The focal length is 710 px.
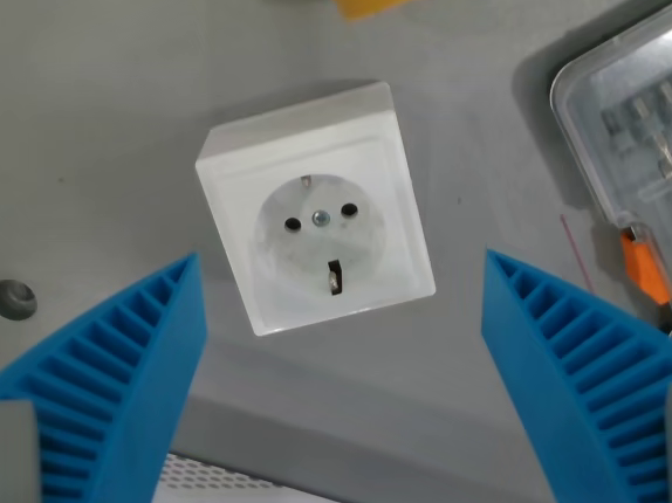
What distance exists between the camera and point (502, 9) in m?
0.235

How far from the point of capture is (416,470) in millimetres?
305

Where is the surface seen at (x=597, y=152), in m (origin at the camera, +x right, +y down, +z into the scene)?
(0.086, -0.033, 0.238)

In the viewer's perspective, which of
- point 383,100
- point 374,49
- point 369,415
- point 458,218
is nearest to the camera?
point 383,100

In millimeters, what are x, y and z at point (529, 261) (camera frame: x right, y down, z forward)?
(73, 4, 269)

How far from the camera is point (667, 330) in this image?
0.902 ft

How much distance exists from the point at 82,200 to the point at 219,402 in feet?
0.320

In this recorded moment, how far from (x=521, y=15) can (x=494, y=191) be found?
5.9 centimetres

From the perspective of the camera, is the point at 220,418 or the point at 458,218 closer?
the point at 458,218

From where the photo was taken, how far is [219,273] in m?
0.270

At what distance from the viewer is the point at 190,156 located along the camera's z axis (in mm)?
253

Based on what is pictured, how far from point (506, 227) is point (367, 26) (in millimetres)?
88

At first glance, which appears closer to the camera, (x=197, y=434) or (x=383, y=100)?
(x=383, y=100)

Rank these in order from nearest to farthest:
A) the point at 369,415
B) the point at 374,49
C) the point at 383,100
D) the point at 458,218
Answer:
the point at 383,100
the point at 374,49
the point at 458,218
the point at 369,415

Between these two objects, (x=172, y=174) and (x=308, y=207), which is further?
(x=172, y=174)

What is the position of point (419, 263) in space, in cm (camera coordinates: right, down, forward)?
(2.5, 0.4, 21.6)

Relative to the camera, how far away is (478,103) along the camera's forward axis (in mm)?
246

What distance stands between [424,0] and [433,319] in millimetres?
117

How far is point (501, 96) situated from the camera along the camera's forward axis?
24.5 centimetres

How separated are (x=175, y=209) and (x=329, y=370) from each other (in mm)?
88

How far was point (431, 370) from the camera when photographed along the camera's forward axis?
11.27 inches

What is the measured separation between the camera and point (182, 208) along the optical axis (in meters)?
0.260

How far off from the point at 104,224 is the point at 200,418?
0.090 metres
